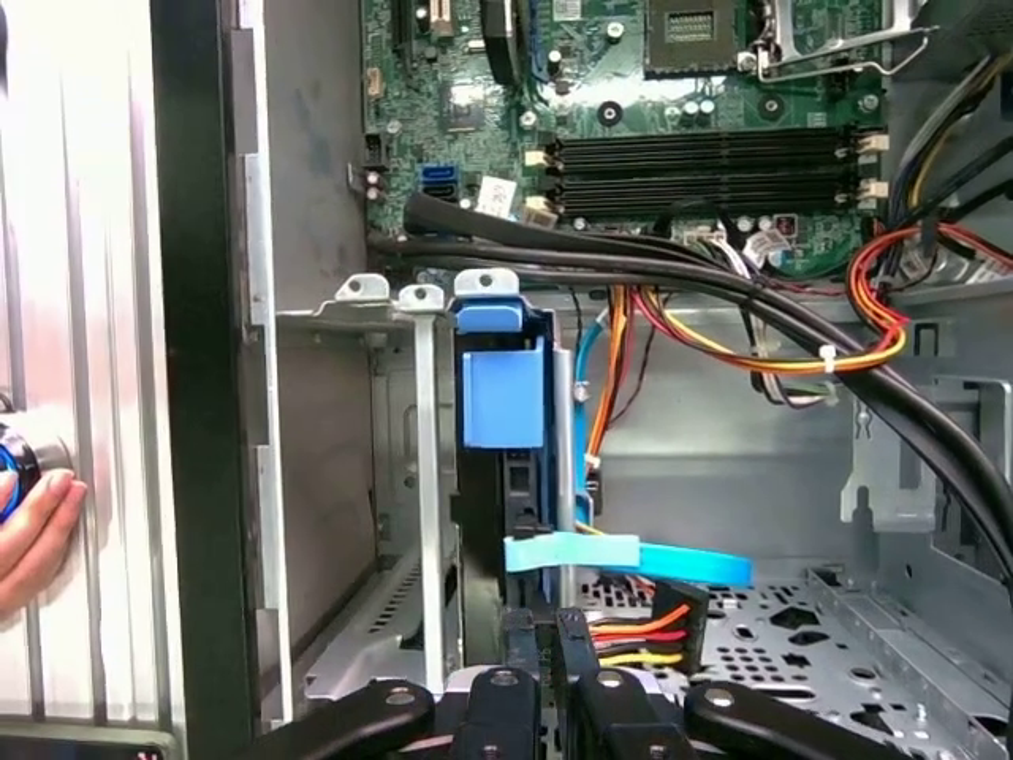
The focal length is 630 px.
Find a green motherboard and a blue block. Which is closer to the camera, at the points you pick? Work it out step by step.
Green motherboard: at (437, 110), depth ≈ 30.5 cm
Blue block: at (504, 380), depth ≈ 16.8 cm
Comparison: 16.8 < 30.5
Answer: blue block
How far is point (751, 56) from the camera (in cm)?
28.7
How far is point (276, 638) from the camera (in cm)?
17.0
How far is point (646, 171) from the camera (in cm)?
29.4
